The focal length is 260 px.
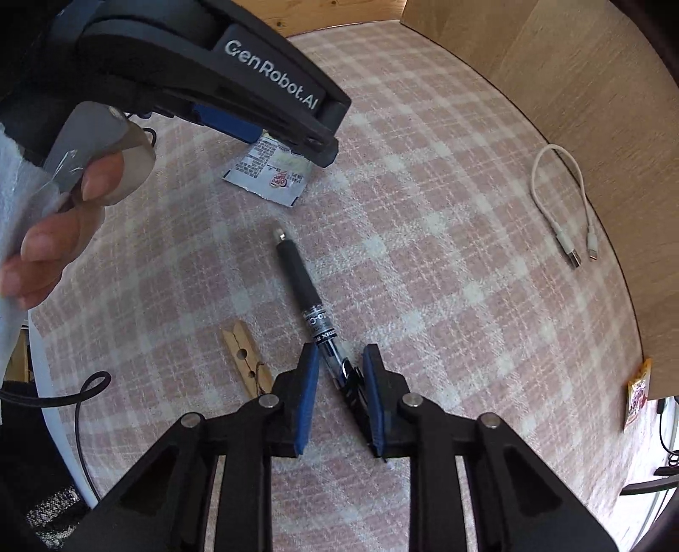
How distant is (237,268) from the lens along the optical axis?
12.8cm

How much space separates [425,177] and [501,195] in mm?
50

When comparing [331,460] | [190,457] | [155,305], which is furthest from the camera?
[155,305]

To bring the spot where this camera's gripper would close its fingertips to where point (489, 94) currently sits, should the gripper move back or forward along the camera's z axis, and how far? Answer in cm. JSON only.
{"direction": "forward", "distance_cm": 2.5}

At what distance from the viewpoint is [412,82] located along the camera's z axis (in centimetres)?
15.7

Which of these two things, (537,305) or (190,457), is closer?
(190,457)

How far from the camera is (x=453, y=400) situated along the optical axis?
4.27 inches

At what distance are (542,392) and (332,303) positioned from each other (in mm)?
130

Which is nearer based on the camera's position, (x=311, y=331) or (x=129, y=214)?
(x=311, y=331)

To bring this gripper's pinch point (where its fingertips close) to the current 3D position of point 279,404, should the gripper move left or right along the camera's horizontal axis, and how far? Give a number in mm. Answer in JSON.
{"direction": "left", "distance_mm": 20}

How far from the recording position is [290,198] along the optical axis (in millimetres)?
135

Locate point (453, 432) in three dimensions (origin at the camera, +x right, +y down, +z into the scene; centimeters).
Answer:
(3.4, 4.5, 6.5)

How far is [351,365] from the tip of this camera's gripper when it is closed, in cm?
1.5

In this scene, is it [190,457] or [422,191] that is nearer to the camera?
[190,457]

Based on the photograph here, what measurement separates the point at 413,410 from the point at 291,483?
0.270 ft

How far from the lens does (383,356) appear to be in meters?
0.115

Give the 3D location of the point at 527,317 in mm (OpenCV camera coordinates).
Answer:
(102, 18, 115)

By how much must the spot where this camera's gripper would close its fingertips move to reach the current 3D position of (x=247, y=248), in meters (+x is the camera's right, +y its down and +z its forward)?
(-0.050, -0.055, 0.001)

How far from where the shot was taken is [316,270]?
0.125 meters

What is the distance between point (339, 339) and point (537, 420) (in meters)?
0.125

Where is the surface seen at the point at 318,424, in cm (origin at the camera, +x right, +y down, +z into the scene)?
(-1.0, 6.6, 10.9)

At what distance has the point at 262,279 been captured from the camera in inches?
4.95

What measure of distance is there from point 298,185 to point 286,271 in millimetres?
50

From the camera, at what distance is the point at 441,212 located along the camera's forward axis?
0.130 metres

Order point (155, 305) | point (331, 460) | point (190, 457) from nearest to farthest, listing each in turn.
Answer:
point (190, 457)
point (331, 460)
point (155, 305)

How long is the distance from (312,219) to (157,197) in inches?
4.59

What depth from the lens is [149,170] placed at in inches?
5.93
